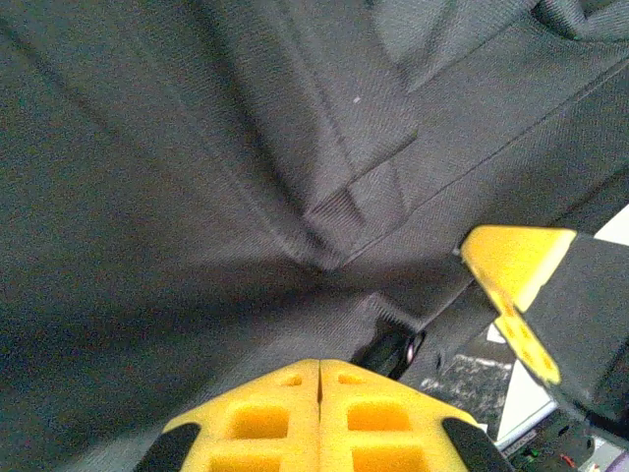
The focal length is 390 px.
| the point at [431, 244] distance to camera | 6.4 in |
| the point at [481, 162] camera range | 6.3 in |
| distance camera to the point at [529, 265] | 5.6 in |
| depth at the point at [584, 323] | 5.3 in |
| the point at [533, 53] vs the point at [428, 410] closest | The point at [428, 410] |
